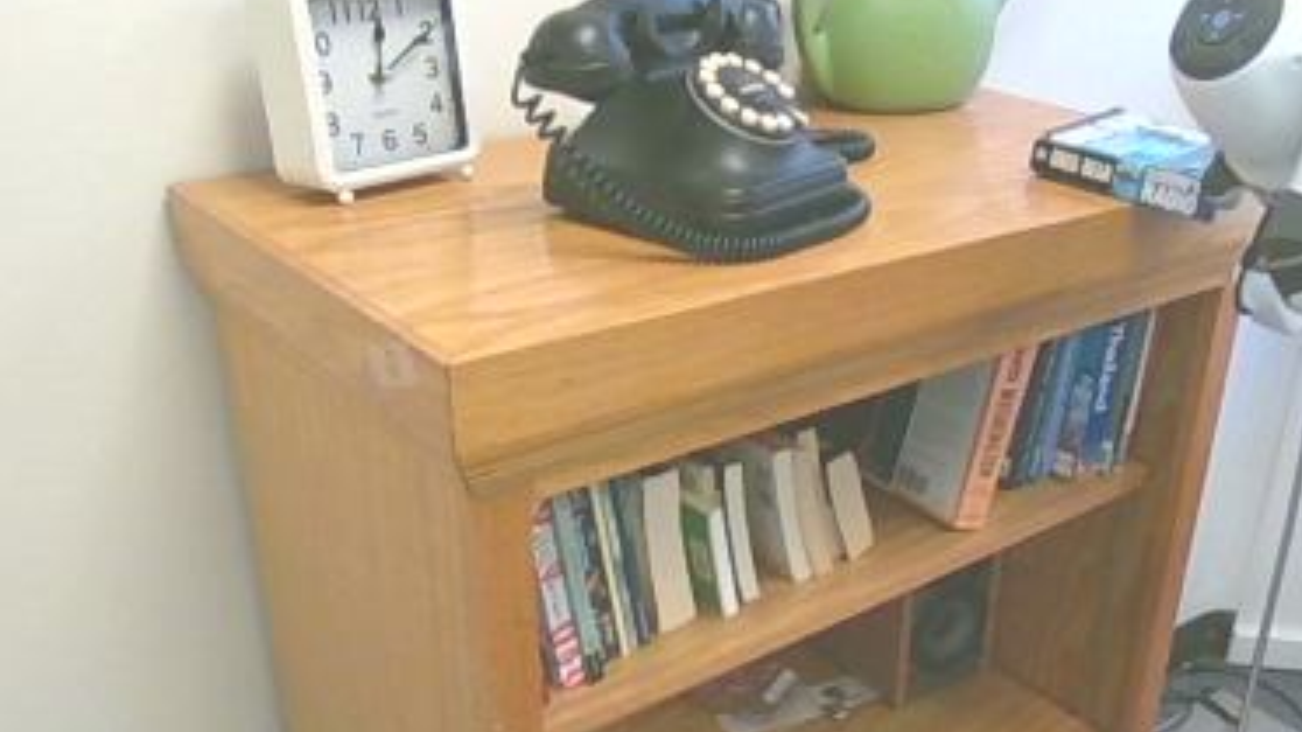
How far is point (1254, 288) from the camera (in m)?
0.909
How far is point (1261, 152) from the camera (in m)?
0.809
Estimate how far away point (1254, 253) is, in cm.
89.0
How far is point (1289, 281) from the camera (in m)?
0.755
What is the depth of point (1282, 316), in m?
0.924
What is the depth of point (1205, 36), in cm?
76.5
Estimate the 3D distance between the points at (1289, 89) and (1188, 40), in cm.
6.2
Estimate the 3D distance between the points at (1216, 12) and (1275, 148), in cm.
8.8
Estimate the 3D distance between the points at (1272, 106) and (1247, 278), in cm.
15.4
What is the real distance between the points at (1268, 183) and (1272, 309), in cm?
9.7
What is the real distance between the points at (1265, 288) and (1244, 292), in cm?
1.4
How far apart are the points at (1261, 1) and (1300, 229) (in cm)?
12.3
